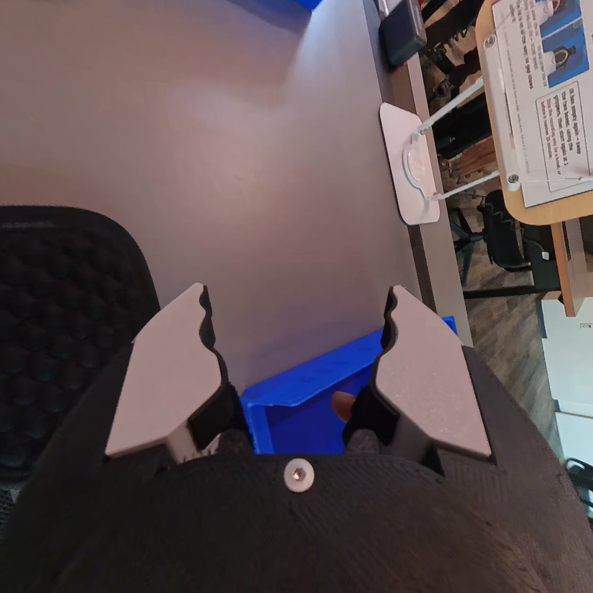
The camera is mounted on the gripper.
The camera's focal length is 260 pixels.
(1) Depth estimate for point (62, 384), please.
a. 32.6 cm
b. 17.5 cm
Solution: b
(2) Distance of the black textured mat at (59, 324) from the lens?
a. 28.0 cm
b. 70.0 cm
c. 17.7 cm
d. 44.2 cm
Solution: c
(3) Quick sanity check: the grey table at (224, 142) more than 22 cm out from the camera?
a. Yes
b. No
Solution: a
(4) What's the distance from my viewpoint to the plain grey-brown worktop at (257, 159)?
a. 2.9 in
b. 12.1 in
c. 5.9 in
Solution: b
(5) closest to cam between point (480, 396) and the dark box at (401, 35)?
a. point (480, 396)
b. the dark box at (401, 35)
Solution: a
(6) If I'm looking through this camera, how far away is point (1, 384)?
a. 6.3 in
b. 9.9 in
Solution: a
